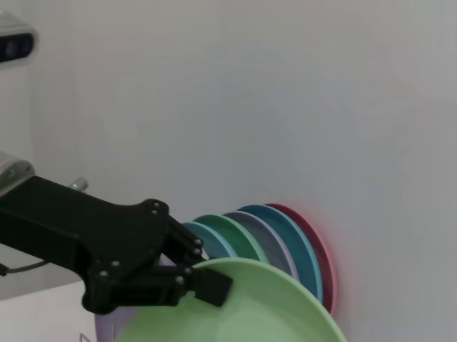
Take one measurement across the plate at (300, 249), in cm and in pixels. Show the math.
Real size: about 12.5 cm
Opposite edges: (257, 205), (321, 279)
Apparent size = sqrt((321 - 257)^2 + (279 - 205)^2) = 98 px
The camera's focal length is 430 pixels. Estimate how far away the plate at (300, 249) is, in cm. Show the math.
Depth = focal length * real size / apparent size = 430 * 12.5 / 98 = 54.8 cm
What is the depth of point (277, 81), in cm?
58.3
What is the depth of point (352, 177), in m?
0.525
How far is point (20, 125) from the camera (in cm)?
102.2
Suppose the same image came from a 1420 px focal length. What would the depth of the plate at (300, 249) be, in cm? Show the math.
Depth = focal length * real size / apparent size = 1420 * 12.5 / 98 = 181.1 cm
